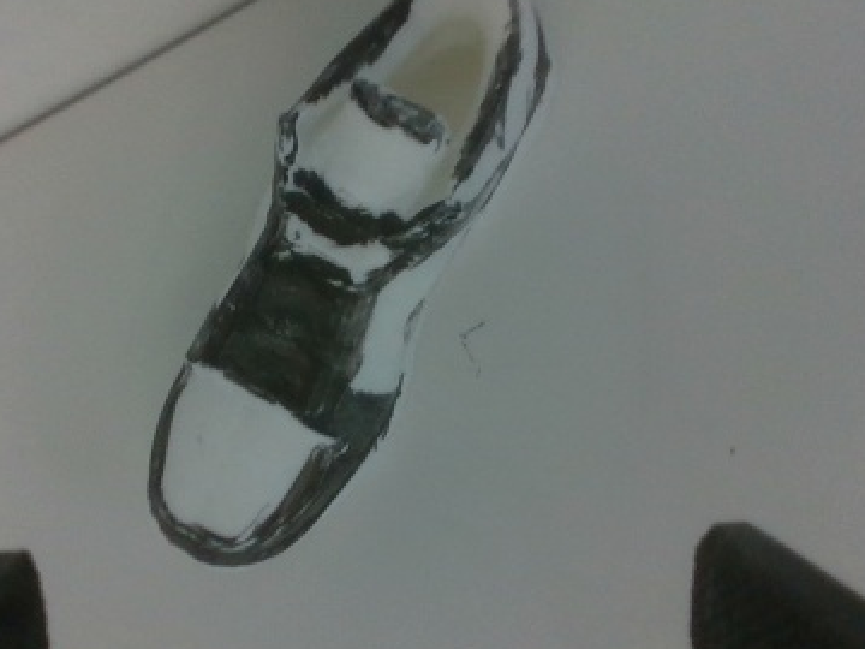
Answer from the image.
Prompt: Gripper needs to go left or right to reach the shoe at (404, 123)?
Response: Right, I think.

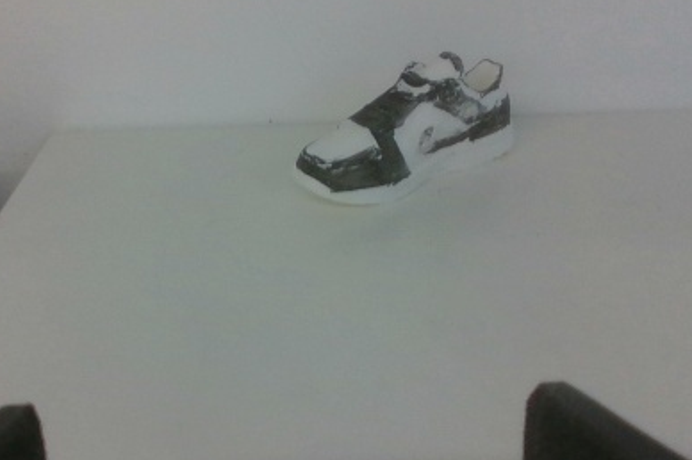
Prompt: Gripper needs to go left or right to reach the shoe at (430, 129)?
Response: Right, I think.

